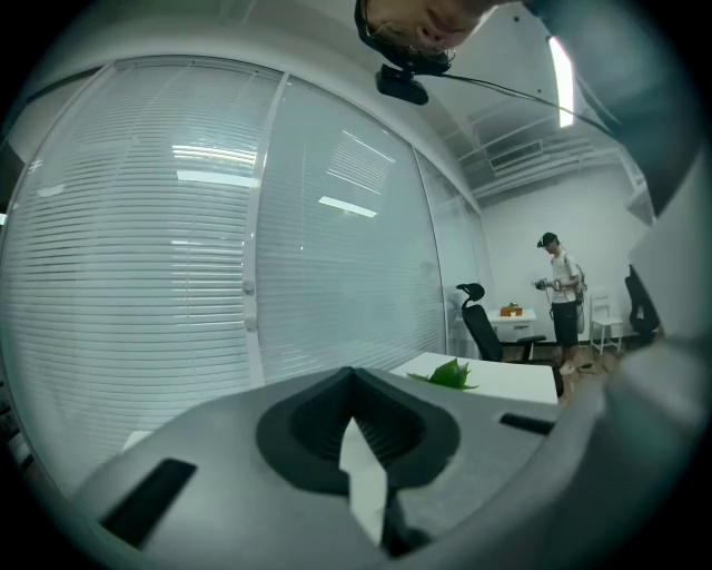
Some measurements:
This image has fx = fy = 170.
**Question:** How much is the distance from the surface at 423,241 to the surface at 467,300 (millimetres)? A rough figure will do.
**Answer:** 598 millimeters

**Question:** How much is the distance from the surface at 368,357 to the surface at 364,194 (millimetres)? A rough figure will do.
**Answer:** 706 millimeters

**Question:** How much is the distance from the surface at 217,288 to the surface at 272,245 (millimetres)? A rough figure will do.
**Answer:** 192 millimeters

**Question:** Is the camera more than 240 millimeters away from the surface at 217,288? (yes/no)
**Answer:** yes

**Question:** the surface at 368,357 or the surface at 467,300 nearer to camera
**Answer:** the surface at 368,357

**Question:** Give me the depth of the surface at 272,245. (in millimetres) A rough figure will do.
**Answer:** 456 millimeters

